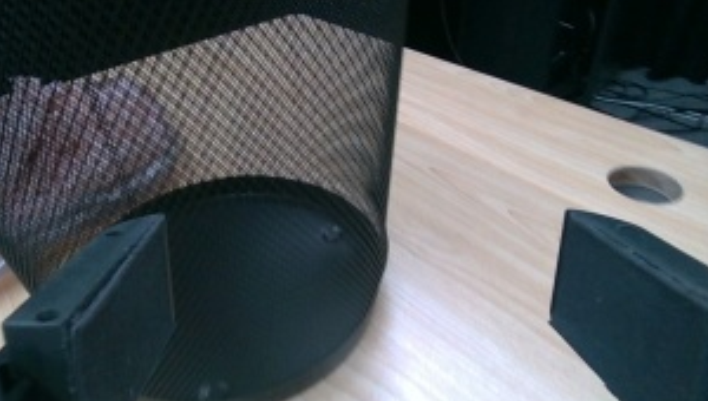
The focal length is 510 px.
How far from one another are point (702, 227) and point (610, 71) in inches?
68.14

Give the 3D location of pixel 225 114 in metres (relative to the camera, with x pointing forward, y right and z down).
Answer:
(0.162, -0.041, -0.028)

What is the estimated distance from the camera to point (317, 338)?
0.803 ft

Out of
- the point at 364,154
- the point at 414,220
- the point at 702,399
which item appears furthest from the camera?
the point at 414,220

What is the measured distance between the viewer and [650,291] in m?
0.075

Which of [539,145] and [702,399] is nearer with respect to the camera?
[702,399]

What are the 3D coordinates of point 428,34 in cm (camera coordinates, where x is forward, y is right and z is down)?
(170.1, 23.9, -54.4)

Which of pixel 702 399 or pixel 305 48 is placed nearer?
pixel 702 399

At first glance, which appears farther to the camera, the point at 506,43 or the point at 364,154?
the point at 506,43

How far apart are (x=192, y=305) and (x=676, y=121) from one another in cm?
194.3

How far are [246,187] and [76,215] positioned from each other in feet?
0.194

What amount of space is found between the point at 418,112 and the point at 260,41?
1.171 ft

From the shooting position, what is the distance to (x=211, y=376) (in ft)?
0.735

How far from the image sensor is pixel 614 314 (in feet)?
0.272

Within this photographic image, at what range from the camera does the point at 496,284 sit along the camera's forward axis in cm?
32.0

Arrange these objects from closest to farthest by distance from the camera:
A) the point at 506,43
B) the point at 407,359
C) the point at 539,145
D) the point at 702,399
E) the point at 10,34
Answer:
1. the point at 702,399
2. the point at 10,34
3. the point at 407,359
4. the point at 539,145
5. the point at 506,43

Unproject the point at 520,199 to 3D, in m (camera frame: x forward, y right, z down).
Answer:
(0.389, 0.122, -0.001)

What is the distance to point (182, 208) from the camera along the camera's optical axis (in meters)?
0.174

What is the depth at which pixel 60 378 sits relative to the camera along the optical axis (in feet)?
0.195

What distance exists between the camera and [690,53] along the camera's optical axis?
1.949m

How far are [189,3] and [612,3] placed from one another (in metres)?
1.697

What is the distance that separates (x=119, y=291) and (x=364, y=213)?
0.535ft

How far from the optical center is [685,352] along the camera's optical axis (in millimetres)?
70
